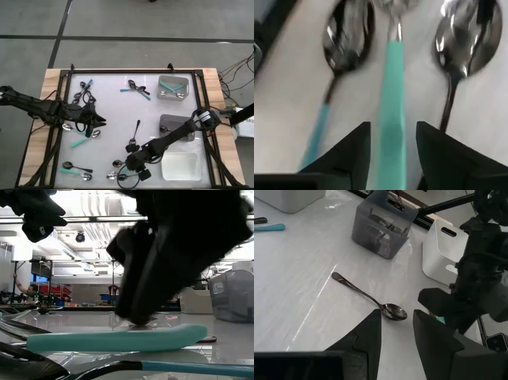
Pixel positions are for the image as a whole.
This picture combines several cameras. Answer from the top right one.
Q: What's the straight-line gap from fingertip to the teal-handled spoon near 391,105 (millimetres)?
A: 18 mm from the fingertips.
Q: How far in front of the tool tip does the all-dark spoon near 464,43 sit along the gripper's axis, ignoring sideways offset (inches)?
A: About 1.0 in, forward only.
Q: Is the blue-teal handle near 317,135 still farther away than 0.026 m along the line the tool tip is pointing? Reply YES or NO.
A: NO.
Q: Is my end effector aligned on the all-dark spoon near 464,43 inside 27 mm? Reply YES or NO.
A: NO.
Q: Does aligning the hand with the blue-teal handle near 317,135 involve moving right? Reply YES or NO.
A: NO.
